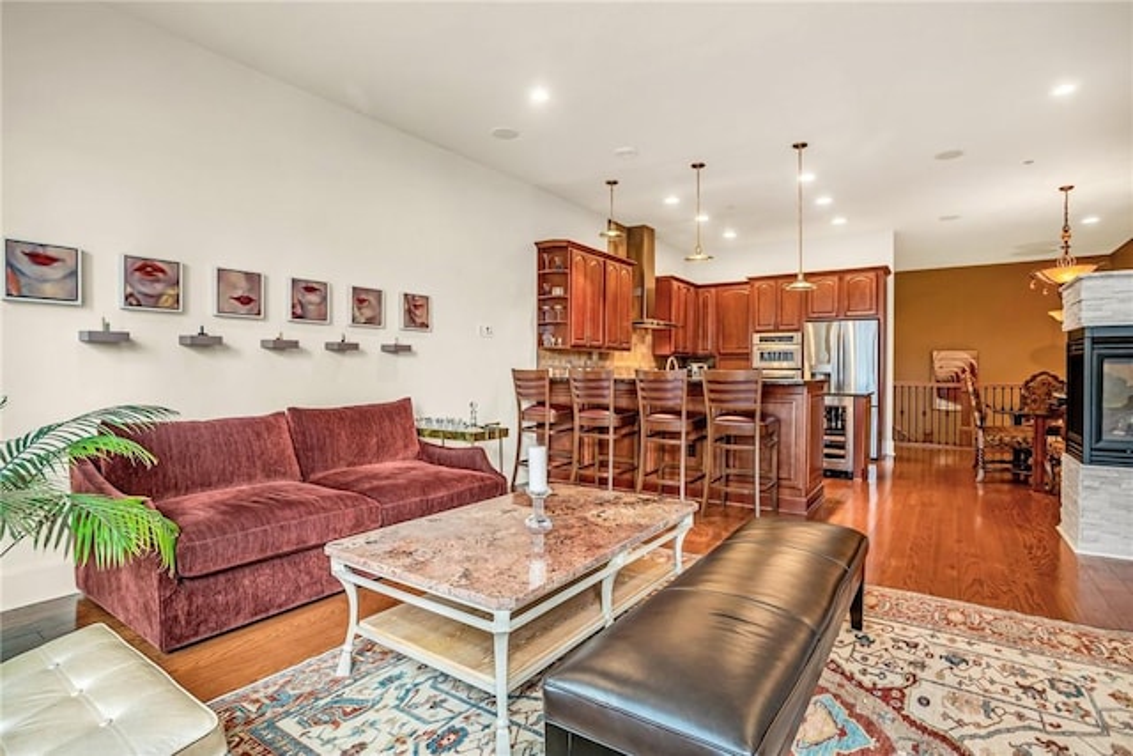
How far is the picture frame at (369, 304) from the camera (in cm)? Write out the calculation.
Edge pixels: (367, 287), (367, 327)
Physical size: about 30.0 cm
Apparent size = 327 - 287 = 40 px
Focal length: about 570 px
Distance from the camera = focal length * physical size / apparent size = 570 * 30.0 / 40 = 427.5 cm
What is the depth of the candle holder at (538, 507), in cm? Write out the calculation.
Edge pixels: (539, 490), (539, 532)
Physical size: about 16.9 cm
Apparent size = 532 - 490 = 42 px
Distance from the camera = focal length * physical size / apparent size = 570 * 16.9 / 42 = 229.4 cm
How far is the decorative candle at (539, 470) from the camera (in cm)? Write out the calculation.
Edge pixels: (538, 445), (538, 494)
Physical size: about 20.1 cm
Apparent size = 494 - 445 = 49 px
Distance from the camera = focal length * physical size / apparent size = 570 * 20.1 / 49 = 233.8 cm
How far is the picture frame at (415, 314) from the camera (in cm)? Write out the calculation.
Edge pixels: (416, 293), (416, 331)
Physical size: about 30.5 cm
Apparent size = 331 - 293 = 38 px
Distance from the camera = focal length * physical size / apparent size = 570 * 30.5 / 38 = 457.5 cm
